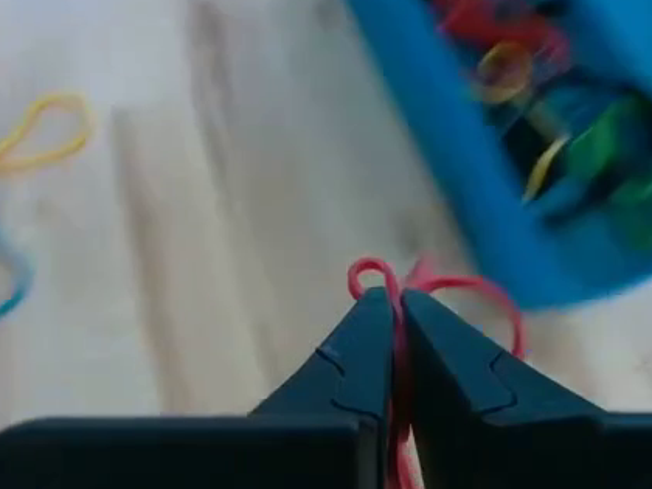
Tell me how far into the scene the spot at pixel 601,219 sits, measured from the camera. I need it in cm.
26.3 cm
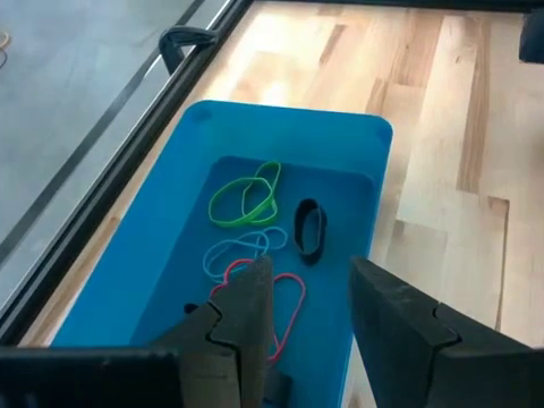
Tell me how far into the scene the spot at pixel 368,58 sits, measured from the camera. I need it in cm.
43.8 cm
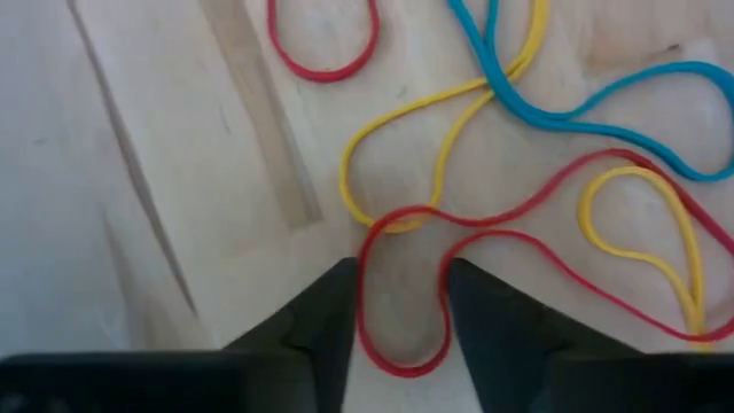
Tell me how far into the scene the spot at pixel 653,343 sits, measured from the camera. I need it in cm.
9.3 cm
